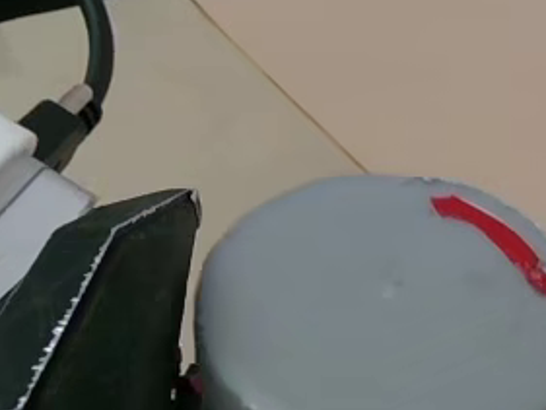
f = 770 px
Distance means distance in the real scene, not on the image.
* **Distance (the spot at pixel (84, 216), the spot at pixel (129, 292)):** 12 millimeters.
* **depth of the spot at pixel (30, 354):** 66 millimeters.
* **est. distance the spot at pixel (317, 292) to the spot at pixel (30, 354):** 31 millimeters.
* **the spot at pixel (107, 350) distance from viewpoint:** 72 millimeters.
